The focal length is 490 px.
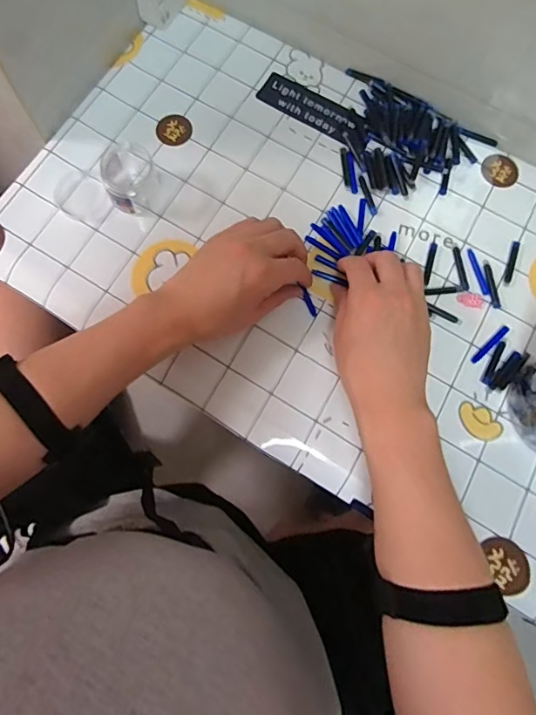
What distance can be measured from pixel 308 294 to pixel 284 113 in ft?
0.73

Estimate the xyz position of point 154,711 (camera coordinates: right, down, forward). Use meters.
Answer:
(-0.061, 0.180, 0.287)

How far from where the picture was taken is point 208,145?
1.707 ft

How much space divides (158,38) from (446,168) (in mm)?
374

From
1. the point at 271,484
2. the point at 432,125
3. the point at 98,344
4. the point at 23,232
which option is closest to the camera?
the point at 98,344

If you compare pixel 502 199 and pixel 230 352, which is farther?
pixel 502 199

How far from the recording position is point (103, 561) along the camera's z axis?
0.38 meters

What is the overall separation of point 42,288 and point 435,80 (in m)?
0.47

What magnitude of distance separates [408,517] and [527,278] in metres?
0.30

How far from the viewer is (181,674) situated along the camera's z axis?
0.32 m

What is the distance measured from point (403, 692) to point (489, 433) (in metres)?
0.23

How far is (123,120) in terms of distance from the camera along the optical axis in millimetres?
513

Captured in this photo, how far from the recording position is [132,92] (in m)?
0.52

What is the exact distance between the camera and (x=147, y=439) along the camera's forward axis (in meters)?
1.25

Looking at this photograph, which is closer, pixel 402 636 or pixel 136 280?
pixel 402 636

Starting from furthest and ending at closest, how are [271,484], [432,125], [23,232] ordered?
[271,484], [432,125], [23,232]

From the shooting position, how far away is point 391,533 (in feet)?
1.29

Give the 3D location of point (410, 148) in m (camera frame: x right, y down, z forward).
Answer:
(0.158, -0.235, 0.532)

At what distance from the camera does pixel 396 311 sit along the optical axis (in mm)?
416

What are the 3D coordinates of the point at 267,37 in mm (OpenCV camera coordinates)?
(-1, -396, 554)

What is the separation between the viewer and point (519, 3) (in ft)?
1.33

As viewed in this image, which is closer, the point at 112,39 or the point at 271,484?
the point at 112,39

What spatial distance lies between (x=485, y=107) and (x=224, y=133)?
289 millimetres
